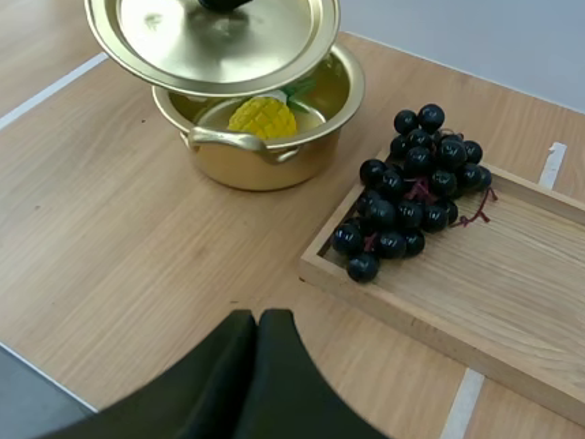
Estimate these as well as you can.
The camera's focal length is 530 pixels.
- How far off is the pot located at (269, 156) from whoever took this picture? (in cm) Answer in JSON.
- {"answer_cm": 37.3}
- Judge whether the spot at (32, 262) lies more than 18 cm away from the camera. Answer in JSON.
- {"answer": true}
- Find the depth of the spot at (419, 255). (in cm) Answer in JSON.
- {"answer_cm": 38.4}
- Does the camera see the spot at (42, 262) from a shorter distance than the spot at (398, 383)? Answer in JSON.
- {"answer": false}
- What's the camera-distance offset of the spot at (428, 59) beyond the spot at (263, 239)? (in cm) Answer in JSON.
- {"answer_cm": 15.3}
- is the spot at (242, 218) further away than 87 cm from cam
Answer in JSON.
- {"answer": false}
